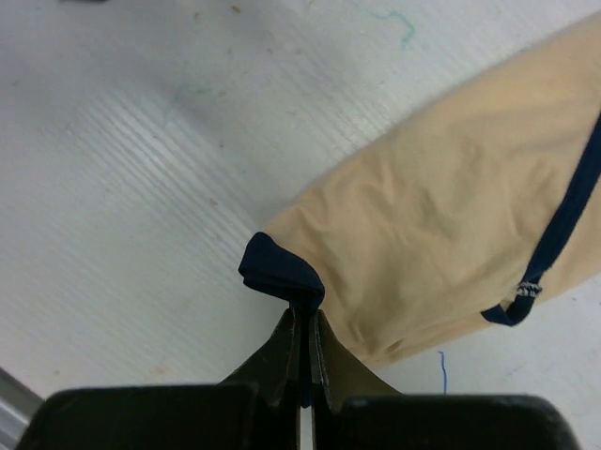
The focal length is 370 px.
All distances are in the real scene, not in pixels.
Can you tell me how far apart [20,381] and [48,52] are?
0.150 meters

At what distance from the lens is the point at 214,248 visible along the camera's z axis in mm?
163

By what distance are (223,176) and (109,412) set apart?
129 millimetres

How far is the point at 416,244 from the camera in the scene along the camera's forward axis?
15.5 centimetres

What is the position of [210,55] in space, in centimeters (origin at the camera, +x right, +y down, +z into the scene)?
(-3.8, -6.8, 14.3)

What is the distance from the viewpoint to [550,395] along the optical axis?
0.188m

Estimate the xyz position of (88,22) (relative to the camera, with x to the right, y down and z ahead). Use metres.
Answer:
(-0.083, -0.079, 0.139)

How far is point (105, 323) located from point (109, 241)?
4.1cm

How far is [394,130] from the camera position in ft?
0.494

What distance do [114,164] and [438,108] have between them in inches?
5.30

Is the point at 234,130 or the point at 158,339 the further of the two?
the point at 158,339

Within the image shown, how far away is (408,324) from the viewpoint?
16.4 centimetres

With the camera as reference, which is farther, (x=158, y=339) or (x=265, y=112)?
(x=158, y=339)

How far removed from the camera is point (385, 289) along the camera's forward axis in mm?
160

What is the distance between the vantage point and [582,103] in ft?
0.501

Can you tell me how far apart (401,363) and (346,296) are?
0.051 m

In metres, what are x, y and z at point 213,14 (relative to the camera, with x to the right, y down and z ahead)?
(-0.036, -0.082, 0.139)

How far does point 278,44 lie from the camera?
0.142 m

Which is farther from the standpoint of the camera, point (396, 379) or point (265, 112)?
point (396, 379)

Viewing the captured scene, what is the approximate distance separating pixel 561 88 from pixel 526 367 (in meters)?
0.133

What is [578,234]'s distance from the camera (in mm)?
161
